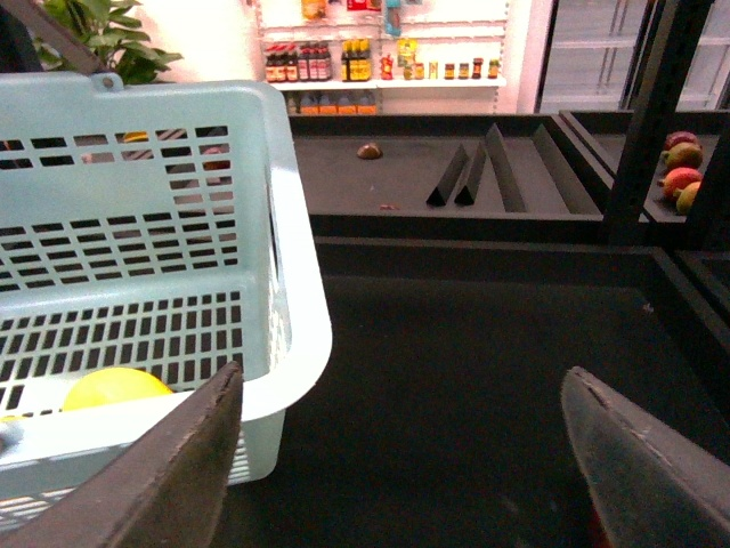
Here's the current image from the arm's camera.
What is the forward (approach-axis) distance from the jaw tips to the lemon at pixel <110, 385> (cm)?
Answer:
~16.2 centimetres
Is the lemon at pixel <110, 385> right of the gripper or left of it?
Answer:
Left
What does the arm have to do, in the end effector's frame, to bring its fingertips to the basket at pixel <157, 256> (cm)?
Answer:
20.9 centimetres left / 12.9 centimetres down / 31.2 centimetres forward
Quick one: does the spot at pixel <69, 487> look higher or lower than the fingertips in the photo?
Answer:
Lower
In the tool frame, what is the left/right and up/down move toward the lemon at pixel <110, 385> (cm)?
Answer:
18.9 centimetres left / 15.4 centimetres down
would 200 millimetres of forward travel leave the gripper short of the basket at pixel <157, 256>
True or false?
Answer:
True
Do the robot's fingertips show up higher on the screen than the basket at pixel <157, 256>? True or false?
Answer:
False
